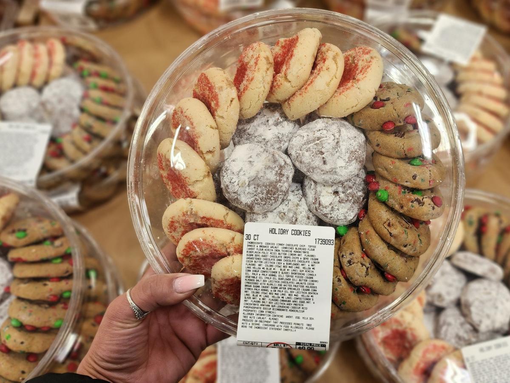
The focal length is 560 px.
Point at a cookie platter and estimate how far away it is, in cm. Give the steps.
Position in the image: (296, 159)
Edge pixels: (133, 141), (462, 179)
Size in pixels = √((462 - 133)² + (179 - 141)²) = 331 px
Physical size ≈ 26.4 cm
Distance from the camera = focal length · physical size / size in pixels = 560 · 26.4 / 331 = 44.7 cm
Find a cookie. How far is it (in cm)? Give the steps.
Position in the image: (197, 217)
Edge pixels: (162, 219), (239, 216)
Size in pixels = √((239 - 162)² + (219 - 216)²) = 77 px
Physical size ≈ 6.0 cm
Distance from the camera = focal length · physical size / size in pixels = 560 · 6.0 / 77 = 43.6 cm
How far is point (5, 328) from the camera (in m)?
0.526
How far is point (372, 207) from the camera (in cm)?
43.1
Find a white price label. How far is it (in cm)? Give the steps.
Position in the image: (286, 286)
Edge pixels: (282, 347), (290, 225)
Size in pixels = √((290 - 282)² + (347 - 225)²) = 122 px
Physical size ≈ 9.3 cm
Distance from the camera = focal length · physical size / size in pixels = 560 · 9.3 / 122 = 42.7 cm
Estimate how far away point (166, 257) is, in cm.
47.7
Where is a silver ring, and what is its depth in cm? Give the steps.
Position in the image: (136, 308)
Edge pixels: (126, 292), (143, 318)
Size in pixels = √((143 - 126)² + (318 - 292)²) = 31 px
Physical size ≈ 2.5 cm
Distance from the camera = focal length · physical size / size in pixels = 560 · 2.5 / 31 = 45.2 cm
